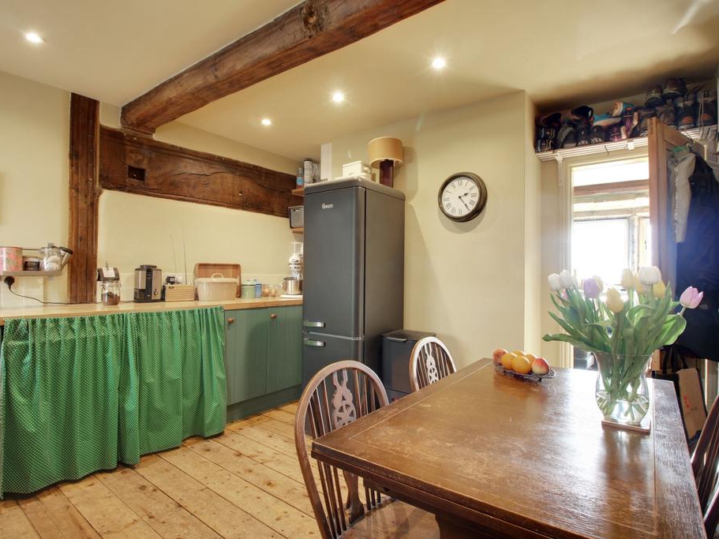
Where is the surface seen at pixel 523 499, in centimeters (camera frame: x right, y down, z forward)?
(32, 44, 74)

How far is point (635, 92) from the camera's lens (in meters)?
2.80

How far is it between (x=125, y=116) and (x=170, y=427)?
2.43m

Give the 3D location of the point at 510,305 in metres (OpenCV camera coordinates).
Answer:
(1.13, 0.27, 2.86)

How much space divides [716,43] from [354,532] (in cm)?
313

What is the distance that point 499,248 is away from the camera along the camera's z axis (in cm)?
292

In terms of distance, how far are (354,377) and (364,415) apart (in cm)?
13

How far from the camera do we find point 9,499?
209cm

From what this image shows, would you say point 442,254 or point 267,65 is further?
point 442,254

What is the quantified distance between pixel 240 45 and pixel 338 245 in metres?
1.40

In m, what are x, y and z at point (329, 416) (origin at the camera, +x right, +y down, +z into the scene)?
(-0.10, 0.48, 1.26)

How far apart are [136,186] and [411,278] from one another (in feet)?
8.06

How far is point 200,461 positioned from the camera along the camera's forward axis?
252 centimetres

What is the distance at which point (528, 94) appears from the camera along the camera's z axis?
2.89 metres

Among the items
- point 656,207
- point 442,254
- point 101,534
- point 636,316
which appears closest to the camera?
point 636,316

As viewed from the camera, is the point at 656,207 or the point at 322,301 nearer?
the point at 656,207

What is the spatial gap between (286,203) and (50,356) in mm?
2764

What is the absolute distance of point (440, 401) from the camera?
4.30 feet

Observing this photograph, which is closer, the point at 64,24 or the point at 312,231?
the point at 64,24

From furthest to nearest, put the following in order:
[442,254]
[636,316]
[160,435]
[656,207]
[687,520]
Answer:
1. [442,254]
2. [160,435]
3. [656,207]
4. [636,316]
5. [687,520]

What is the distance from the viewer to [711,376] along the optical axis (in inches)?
94.4

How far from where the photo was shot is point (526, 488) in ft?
2.55

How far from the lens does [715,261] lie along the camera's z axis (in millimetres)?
2082
